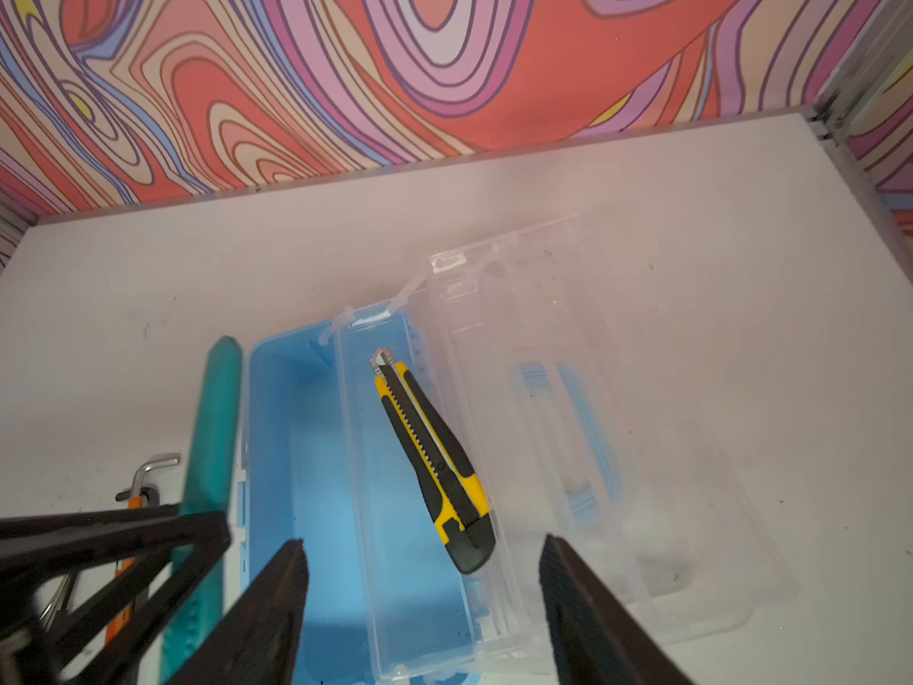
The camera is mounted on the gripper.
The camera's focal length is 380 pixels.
Query: In terms of distance to the camera, which is greater: the hex key at column 137, row 482 or the yellow-and-black utility knife at column 433, row 463? Answer in a sentence.
Result: Measured from the camera, the farther of the hex key at column 137, row 482 and the yellow-and-black utility knife at column 433, row 463 is the hex key.
Query: Could you tell me how far apart the hex key at column 137, row 482 and the yellow-and-black utility knife at column 433, row 463 really are, in inches? Answer in a sentence.
Result: The 3D distance between the hex key at column 137, row 482 and the yellow-and-black utility knife at column 433, row 463 comes to 12.5 inches.
Query: Grasp planning: width of the yellow-and-black utility knife at column 433, row 463, in inches? Answer in a sentence.
Result: The yellow-and-black utility knife at column 433, row 463 is approximately 1.4 inches in width.
